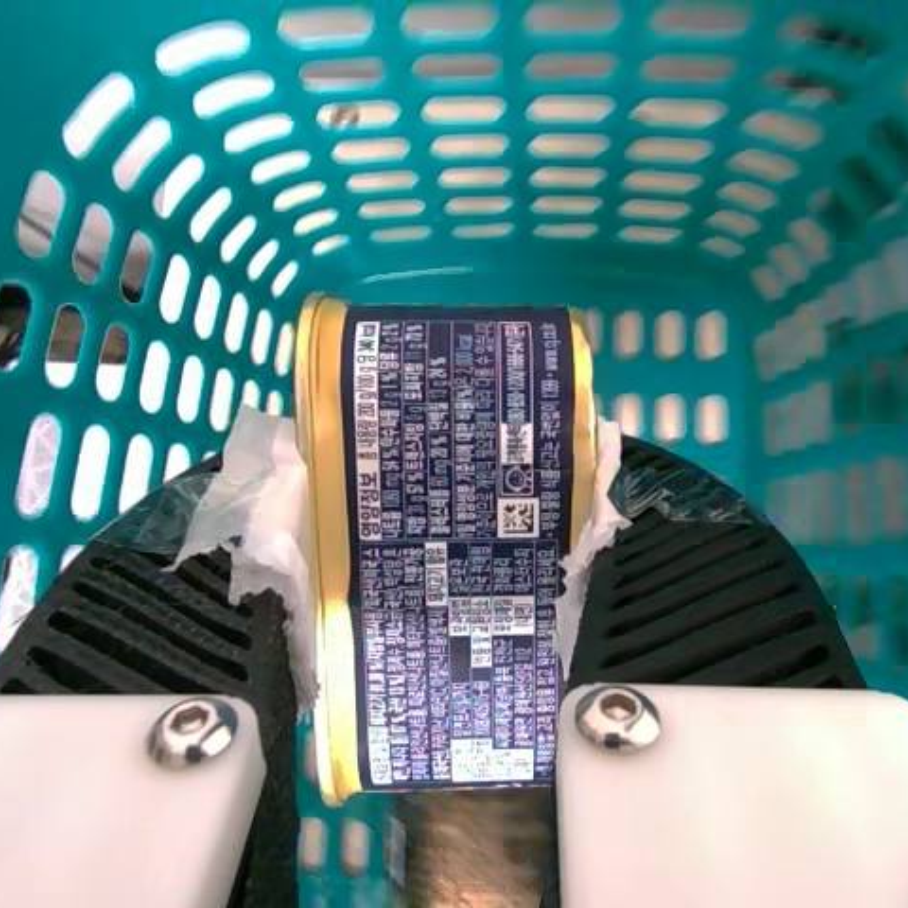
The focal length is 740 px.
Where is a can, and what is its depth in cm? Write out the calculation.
Location: (447, 420)
Edges: (440, 309), (466, 785)
Size in the image = √((466 - 440)² + (785 - 309)²) = 477 px
Physical size ≈ 7.9 cm
Distance from the camera = focal length × physical size / size in the image = 740 × 7.9 / 477 = 12.3 cm
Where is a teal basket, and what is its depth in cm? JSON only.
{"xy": [816, 216], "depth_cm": 25.0}
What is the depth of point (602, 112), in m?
0.236
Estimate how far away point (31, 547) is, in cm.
18.2
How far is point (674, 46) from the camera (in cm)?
20.6
